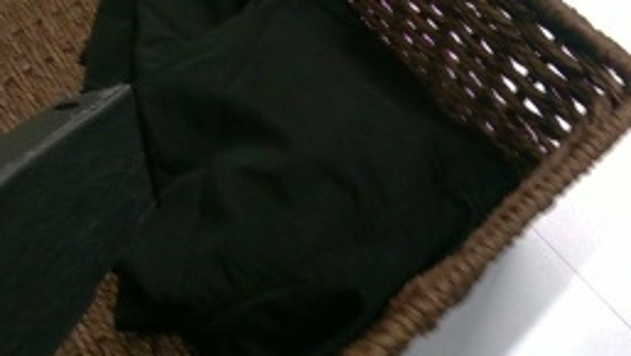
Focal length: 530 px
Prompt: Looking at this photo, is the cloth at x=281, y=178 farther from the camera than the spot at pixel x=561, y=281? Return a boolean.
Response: False

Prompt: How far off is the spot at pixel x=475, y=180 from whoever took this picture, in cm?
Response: The depth is 18.5cm.

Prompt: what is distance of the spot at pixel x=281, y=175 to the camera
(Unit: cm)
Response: 18.0cm, roughly.

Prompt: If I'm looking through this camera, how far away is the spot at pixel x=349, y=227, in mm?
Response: 170mm from the camera.

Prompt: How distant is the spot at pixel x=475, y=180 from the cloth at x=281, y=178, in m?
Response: Around 0.068m, point to point.

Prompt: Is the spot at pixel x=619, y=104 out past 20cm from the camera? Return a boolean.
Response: False

